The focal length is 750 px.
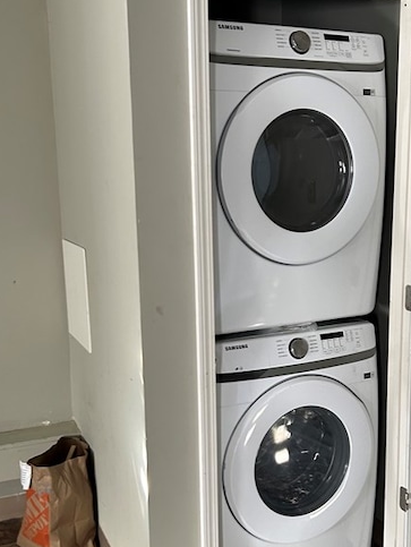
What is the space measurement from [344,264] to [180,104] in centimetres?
74

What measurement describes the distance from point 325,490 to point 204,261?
37.0 inches

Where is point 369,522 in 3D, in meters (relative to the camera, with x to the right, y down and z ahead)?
(0.56, 0.85, 2.47)

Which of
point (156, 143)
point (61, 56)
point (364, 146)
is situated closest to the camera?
point (156, 143)

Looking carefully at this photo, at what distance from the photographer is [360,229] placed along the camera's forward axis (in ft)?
7.54

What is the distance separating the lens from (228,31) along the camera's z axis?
2044mm

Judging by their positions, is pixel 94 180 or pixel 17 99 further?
pixel 17 99

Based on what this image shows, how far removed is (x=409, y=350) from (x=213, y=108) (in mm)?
943

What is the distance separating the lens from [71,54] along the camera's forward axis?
252cm

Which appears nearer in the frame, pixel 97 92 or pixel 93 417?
pixel 97 92

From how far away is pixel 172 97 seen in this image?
1.90m

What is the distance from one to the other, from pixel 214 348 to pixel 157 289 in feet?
0.77

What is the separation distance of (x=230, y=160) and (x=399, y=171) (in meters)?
0.55

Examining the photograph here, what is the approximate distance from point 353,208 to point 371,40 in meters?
0.51

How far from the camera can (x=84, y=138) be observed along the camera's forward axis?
95.9 inches

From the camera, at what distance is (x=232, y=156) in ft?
6.76

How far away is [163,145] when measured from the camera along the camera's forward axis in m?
1.91

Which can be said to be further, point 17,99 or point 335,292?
point 17,99

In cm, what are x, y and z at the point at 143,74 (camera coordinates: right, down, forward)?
(-15, -48, 187)

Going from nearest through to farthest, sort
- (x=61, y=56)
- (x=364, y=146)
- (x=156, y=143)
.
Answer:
1. (x=156, y=143)
2. (x=364, y=146)
3. (x=61, y=56)

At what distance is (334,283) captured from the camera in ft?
7.54

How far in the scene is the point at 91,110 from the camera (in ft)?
7.58

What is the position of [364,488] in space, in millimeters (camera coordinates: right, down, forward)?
(525, 714, 2417)
